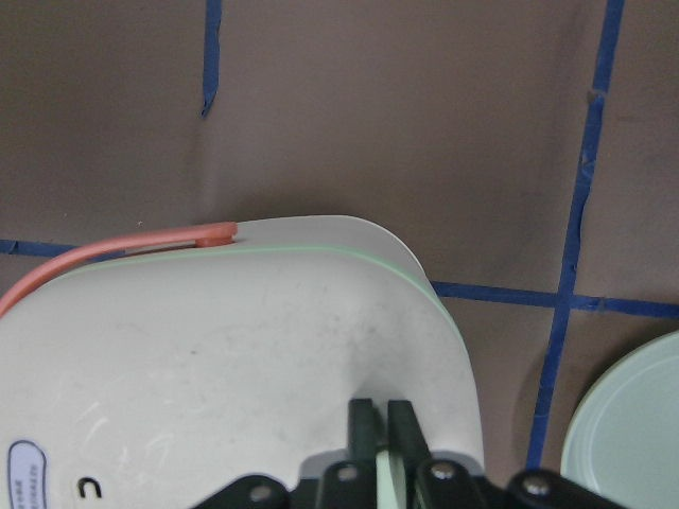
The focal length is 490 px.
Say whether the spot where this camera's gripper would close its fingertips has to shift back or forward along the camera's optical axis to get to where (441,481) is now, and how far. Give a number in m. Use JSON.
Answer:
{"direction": "back", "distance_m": 0.049}

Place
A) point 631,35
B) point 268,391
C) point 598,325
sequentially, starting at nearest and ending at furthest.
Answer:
point 268,391 < point 631,35 < point 598,325

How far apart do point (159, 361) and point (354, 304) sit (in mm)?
61

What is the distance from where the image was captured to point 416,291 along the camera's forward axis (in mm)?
151

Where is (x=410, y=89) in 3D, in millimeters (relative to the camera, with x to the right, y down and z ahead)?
(40, -102, 308)

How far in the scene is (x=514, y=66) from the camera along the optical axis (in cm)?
30.1

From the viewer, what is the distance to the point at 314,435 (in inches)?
5.80

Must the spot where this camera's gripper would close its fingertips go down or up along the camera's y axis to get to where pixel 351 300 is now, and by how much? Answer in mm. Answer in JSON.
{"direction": "up", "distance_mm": 46}

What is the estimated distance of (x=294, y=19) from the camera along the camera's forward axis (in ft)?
1.001

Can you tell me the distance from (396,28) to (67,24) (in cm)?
21.1

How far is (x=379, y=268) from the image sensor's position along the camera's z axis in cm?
15.2

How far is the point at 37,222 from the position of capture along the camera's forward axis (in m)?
0.339

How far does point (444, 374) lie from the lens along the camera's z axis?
0.492 ft

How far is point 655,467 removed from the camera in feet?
1.100

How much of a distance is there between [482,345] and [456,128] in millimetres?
146

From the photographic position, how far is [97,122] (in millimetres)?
325

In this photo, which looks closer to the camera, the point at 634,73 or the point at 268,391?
the point at 268,391

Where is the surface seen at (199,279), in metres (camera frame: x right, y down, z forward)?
(-0.045, 0.009, 0.152)

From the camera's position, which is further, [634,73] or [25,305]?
[634,73]

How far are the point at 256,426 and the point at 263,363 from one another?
20 mm

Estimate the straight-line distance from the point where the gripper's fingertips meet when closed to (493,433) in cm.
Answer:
22.2

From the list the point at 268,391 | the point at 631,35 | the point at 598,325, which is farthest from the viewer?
the point at 598,325

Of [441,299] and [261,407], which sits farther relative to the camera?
[441,299]

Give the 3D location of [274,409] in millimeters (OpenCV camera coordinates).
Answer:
(-21, 47, 147)

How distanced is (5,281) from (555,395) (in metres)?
0.396

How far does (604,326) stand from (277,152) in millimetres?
246

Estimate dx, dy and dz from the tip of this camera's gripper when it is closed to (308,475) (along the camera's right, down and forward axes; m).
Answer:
(-0.022, 0.008, -0.011)
